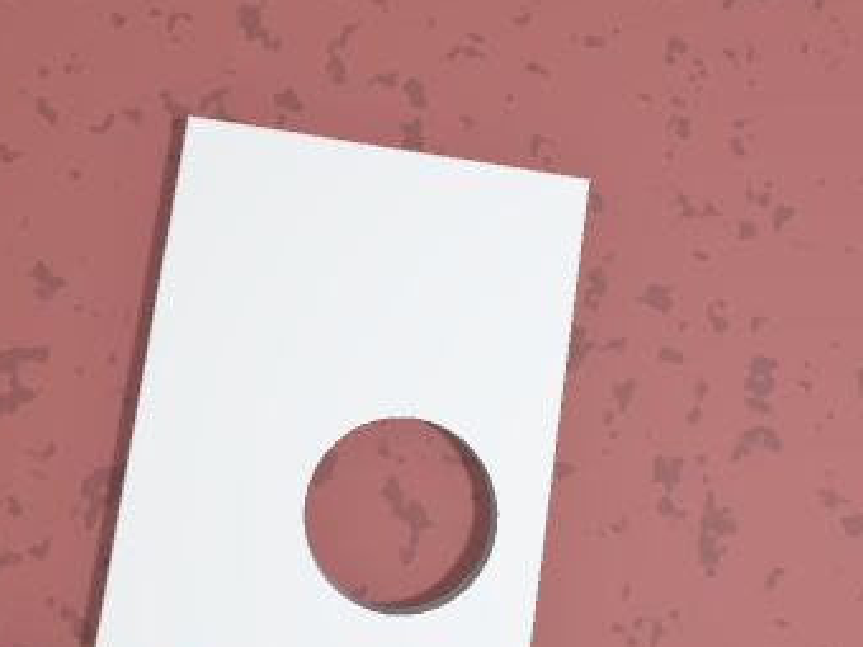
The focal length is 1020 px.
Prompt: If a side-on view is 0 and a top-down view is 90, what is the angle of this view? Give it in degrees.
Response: 82

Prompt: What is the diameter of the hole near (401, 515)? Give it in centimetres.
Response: 4.7

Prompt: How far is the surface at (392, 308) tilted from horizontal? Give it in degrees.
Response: 0

